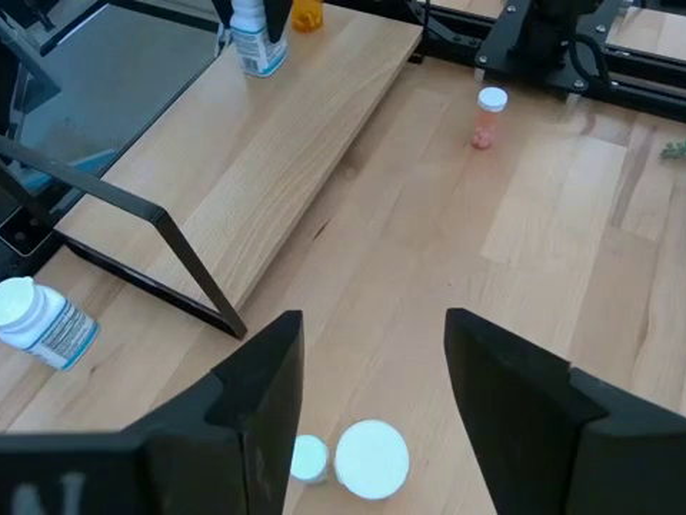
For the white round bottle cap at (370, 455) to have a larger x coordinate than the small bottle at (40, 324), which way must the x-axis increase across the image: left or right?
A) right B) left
A
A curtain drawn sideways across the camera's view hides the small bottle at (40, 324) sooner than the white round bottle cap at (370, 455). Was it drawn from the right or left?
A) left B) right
A
